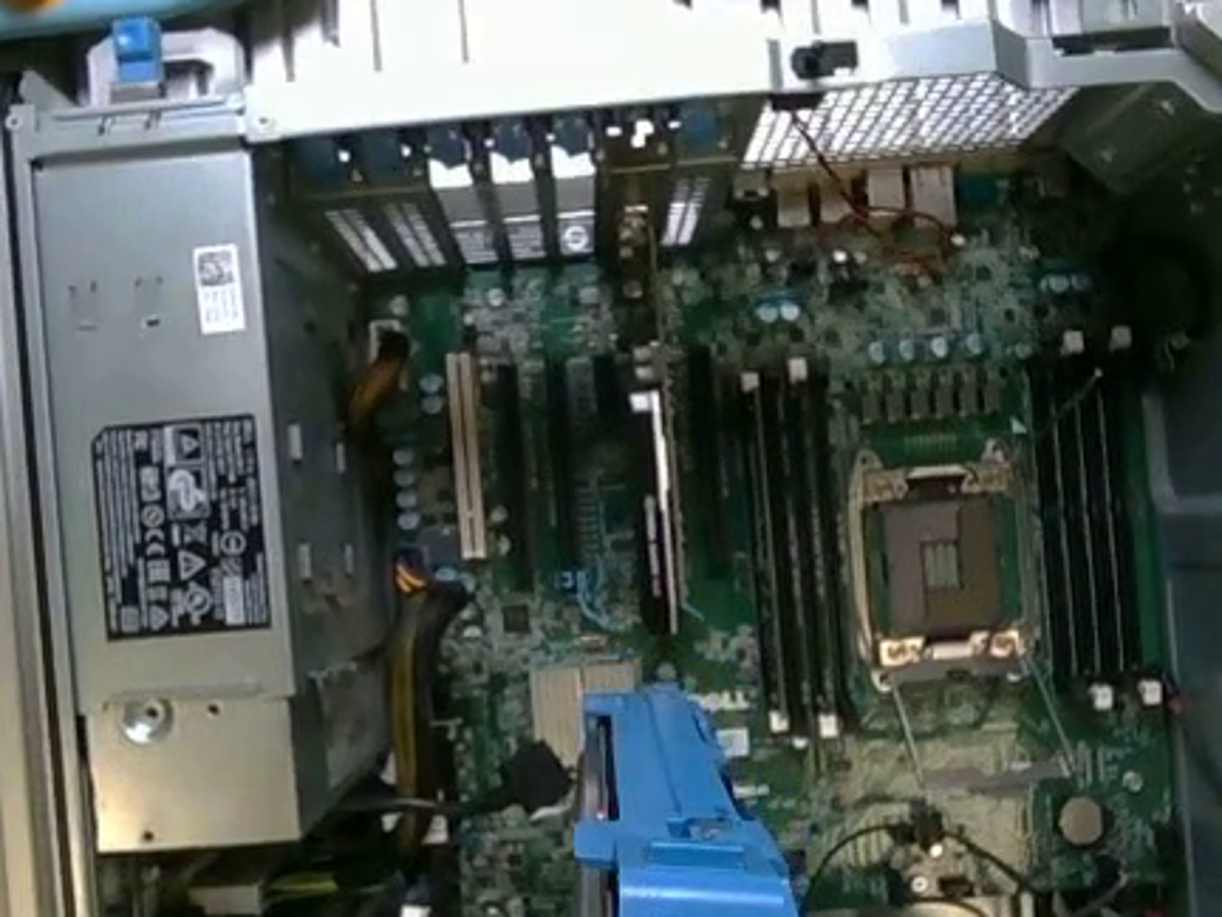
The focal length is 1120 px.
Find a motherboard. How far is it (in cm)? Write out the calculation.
Position in the image: (810, 471)
Edges: (753, 197), (817, 907)
Span in pixels = √((817 - 753)² + (907 - 197)²) = 713 px
Actual span ≈ 30.6 cm
Distance from the camera = focal length · actual span / span in pixels = 1120 · 30.6 / 713 = 48.1 cm
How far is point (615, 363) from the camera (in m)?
0.475
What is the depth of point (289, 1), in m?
0.495
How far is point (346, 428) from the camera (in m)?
0.421
